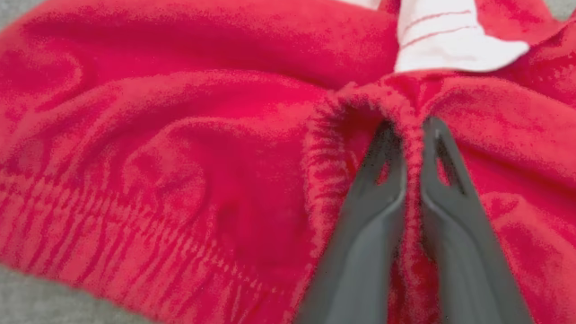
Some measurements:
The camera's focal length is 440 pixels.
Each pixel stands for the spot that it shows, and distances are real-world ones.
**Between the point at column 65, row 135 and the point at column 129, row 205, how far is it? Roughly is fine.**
Around 1 in, point to point.

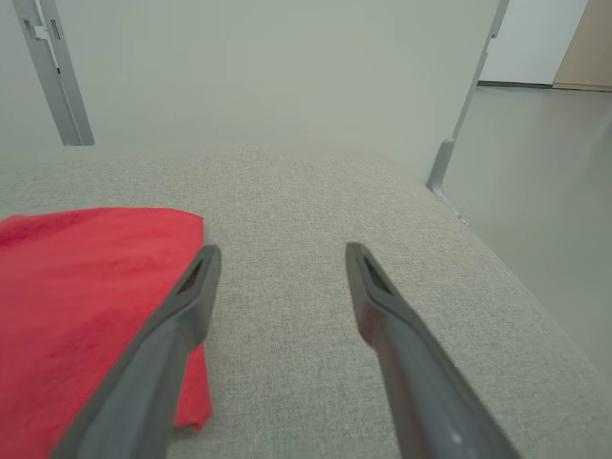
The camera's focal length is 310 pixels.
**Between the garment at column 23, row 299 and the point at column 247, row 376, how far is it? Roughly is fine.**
Around 5 in, point to point.

